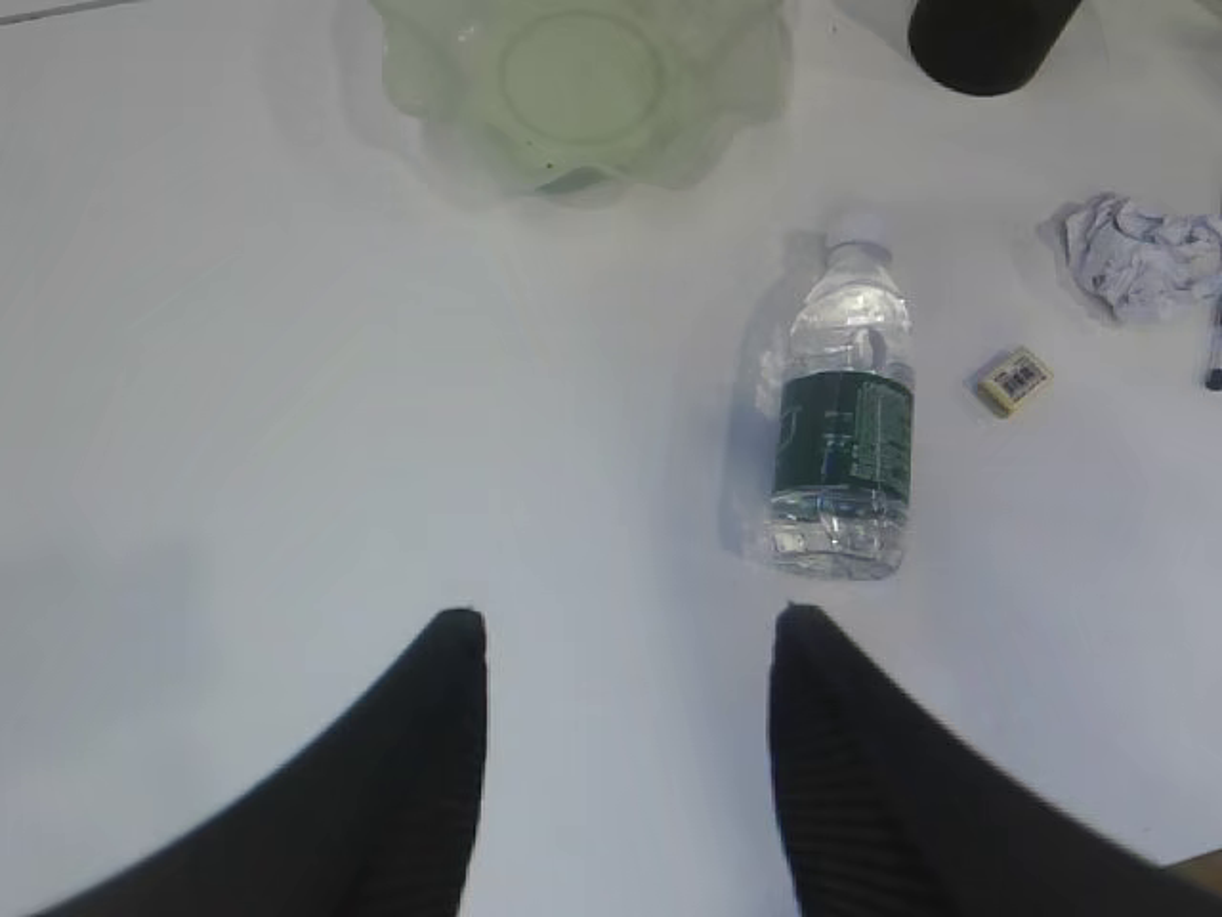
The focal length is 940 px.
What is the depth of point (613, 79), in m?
0.534
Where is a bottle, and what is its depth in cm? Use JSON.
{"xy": [837, 514], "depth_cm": 40.0}
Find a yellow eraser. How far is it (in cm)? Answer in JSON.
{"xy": [1020, 373], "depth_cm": 46.9}
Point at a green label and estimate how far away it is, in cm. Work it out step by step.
Location: (846, 421)
Edges: (781, 429), (910, 440)
Size in the image = √((910 − 781)² + (440 − 429)²) = 129 px
True size ≈ 5.6 cm
Distance from the camera = focal length × true size / size in the image = 940 × 5.6 / 129 = 40.8 cm
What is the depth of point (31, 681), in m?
0.419
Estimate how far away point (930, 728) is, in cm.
8.9
